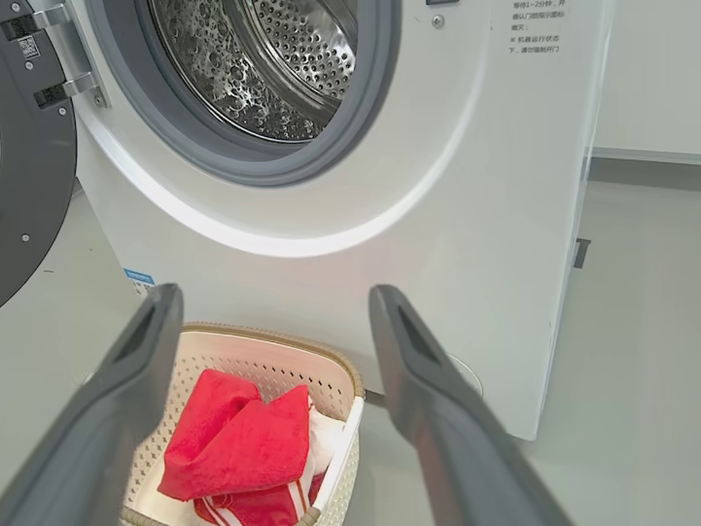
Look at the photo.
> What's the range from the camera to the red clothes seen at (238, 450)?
~0.416 metres.
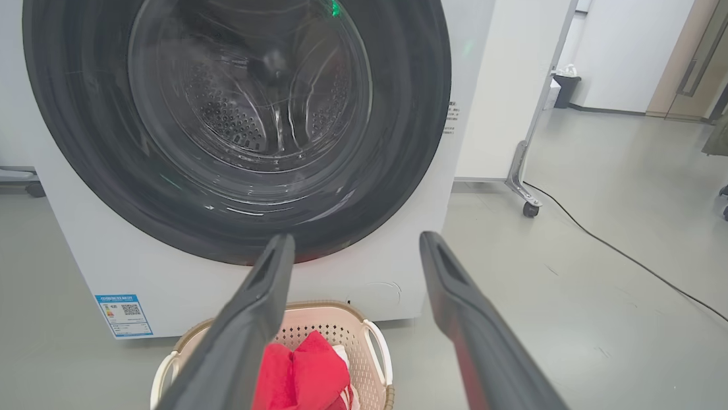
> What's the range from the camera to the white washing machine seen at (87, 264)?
~0.450 metres.
